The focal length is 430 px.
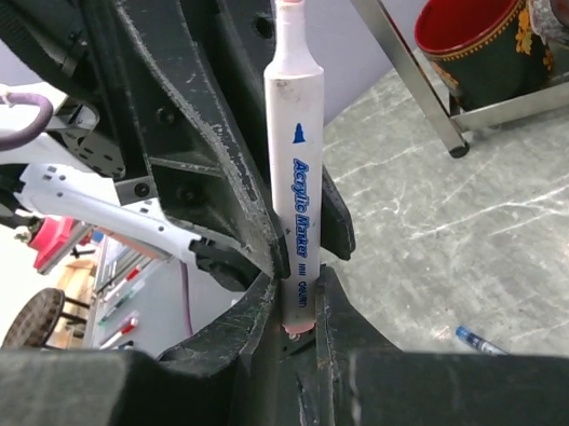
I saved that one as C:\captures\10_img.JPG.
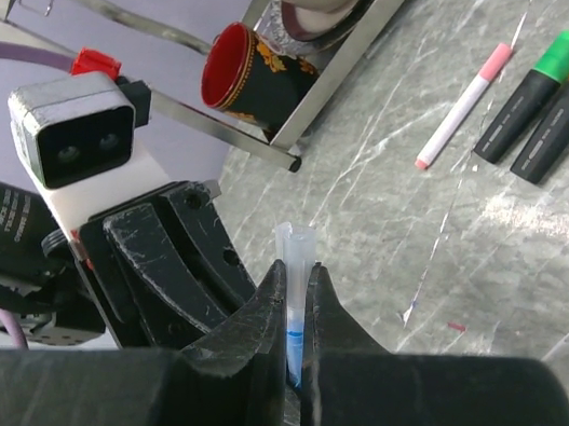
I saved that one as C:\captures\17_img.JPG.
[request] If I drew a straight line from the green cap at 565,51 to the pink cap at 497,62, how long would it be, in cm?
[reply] 6.0 centimetres
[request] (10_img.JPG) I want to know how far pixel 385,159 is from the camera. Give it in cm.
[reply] 56.3 centimetres
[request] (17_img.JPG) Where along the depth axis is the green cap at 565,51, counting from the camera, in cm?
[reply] 29.0 centimetres
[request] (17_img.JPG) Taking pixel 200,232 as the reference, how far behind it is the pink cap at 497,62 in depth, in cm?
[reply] 13.6 centimetres
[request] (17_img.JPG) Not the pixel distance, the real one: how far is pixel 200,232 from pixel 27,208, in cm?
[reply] 12.3 centimetres
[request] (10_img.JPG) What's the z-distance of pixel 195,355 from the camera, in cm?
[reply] 7.3 centimetres
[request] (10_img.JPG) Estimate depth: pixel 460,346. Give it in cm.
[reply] 36.3 centimetres
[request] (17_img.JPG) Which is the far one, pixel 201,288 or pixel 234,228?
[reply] pixel 234,228
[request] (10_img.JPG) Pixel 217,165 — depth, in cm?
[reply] 13.9 centimetres
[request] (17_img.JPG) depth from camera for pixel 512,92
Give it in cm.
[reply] 33.3 centimetres
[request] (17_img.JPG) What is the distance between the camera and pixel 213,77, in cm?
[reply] 54.9 centimetres
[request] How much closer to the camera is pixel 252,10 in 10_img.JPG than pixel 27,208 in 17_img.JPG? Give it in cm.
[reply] 11.7 centimetres
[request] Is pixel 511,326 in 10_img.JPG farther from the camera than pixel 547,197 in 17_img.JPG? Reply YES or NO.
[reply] YES
